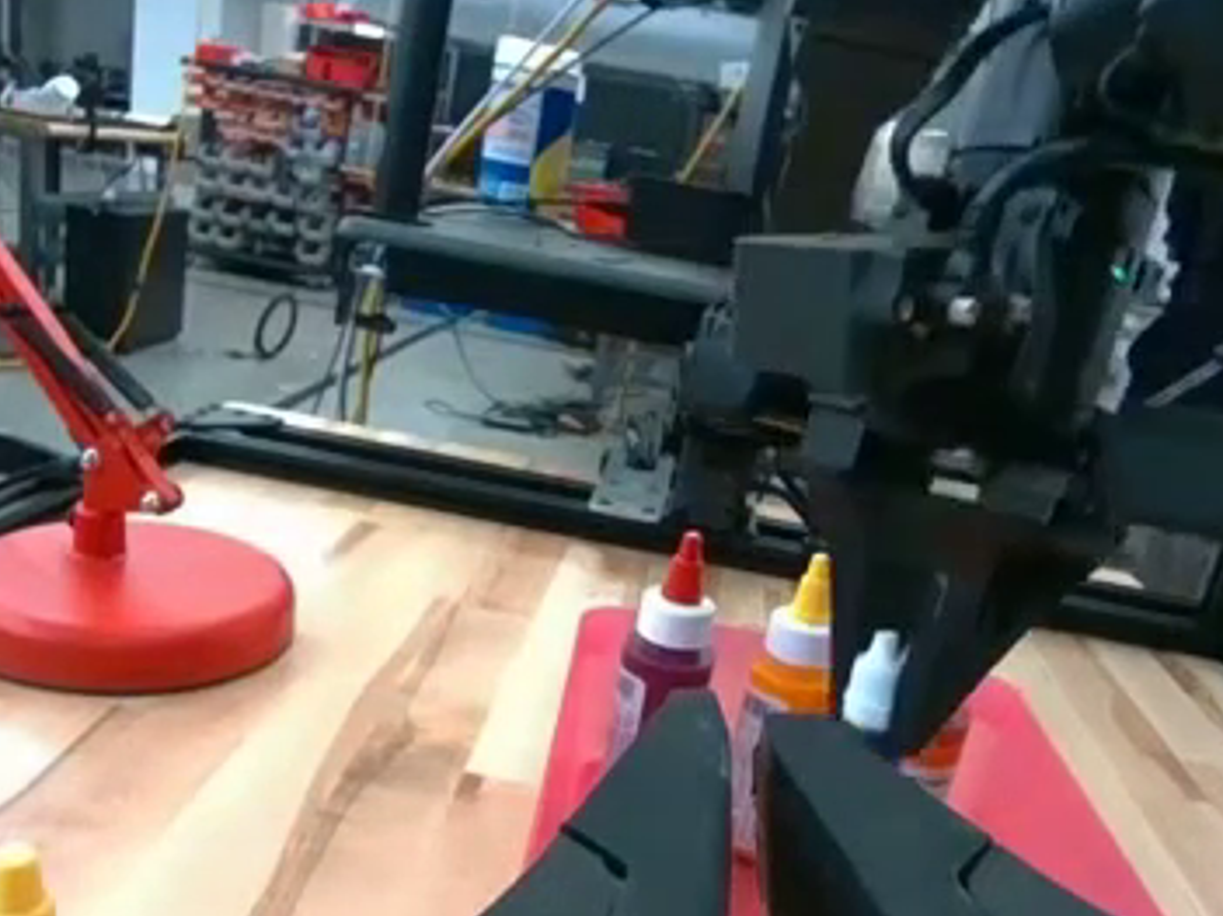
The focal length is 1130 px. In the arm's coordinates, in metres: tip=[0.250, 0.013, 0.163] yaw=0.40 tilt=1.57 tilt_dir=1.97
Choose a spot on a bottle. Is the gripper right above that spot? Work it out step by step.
Bottle: at (667, 646)
Spot straight below the gripper: below the picture
Offset right in the picture ≈ 0.019 m
Offset up in the picture ≈ 0.299 m
Picture right, in the arm's axes = (cos(yaw), sin(yaw)) = (cos(0.40), sin(0.40)) = (0.921, 0.389)
Picture up, in the arm's axes = (-sin(yaw), cos(yaw)) = (-0.389, 0.921)
Move = offset right × picture right + offset up × picture up = 0.019 × (0.921, 0.389) + 0.299 × (-0.389, 0.921) = (-0.099, 0.283) m
Target = tip + move = (0.250, 0.013) + (-0.099, 0.283) = (0.151, 0.296) m
Length of the move = √((-0.099)² + 0.283²) = 0.300 m
Lined up (within 0.02 m)? 0.300 ≥ 0.02, so no
